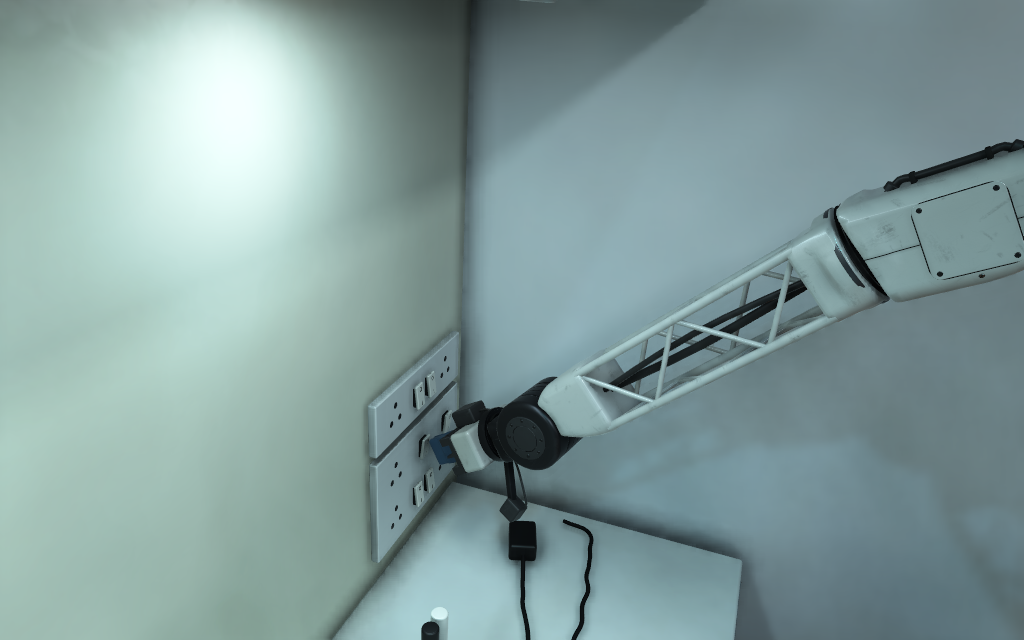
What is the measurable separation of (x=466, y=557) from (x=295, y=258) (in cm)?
55.4

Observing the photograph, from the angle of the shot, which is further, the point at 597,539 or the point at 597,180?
the point at 597,539

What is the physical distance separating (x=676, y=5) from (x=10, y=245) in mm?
739

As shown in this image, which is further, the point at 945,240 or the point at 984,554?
the point at 984,554

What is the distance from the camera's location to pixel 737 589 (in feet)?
3.348

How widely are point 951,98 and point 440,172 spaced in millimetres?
601

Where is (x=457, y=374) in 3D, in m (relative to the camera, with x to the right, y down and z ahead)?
(-0.084, 0.084, 1.122)

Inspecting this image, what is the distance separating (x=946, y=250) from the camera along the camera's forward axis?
56.9 centimetres

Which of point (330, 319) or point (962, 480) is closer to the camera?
point (330, 319)

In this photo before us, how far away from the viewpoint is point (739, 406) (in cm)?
102.3

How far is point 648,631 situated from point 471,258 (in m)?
0.565

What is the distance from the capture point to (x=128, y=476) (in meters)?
0.543

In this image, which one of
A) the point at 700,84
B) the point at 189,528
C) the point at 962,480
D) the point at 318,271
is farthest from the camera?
the point at 962,480

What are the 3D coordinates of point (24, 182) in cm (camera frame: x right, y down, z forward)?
(-28.4, -8.0, 42.5)

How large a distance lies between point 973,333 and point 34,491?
0.965 meters

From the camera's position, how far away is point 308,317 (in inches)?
28.71

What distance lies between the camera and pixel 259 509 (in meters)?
0.710

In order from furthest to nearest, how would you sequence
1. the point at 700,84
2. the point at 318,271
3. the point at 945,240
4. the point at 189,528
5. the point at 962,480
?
1. the point at 962,480
2. the point at 700,84
3. the point at 318,271
4. the point at 189,528
5. the point at 945,240

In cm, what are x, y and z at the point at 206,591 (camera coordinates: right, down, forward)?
(-27.4, 24.4, 65.6)

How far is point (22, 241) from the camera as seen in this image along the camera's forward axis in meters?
0.431

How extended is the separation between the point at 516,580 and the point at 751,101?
27.44 inches

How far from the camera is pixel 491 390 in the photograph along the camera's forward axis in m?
1.157

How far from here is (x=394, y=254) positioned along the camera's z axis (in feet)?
2.883
